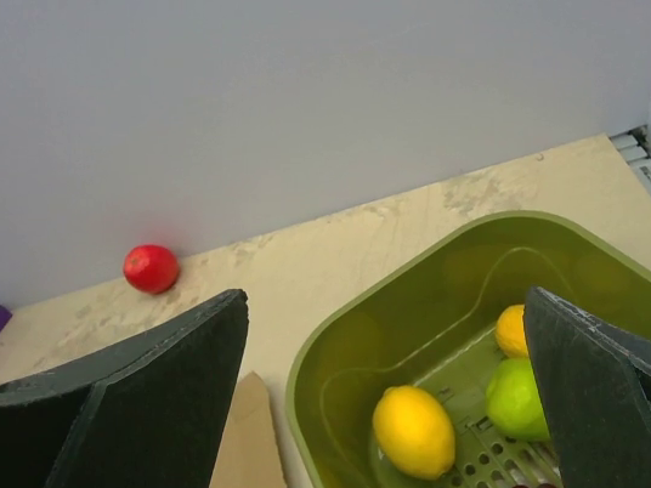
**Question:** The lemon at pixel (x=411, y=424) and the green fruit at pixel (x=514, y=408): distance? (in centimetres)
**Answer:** My estimate is 8.7 centimetres.

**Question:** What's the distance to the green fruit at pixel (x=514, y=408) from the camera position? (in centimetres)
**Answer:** About 38.6 centimetres from the camera.

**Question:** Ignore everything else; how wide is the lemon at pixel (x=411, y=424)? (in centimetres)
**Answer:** Best guess: 6.4 centimetres.

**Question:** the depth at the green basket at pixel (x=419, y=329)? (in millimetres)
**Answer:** Roughly 463 millimetres.

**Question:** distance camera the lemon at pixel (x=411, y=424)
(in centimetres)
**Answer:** It's about 40.5 centimetres away.

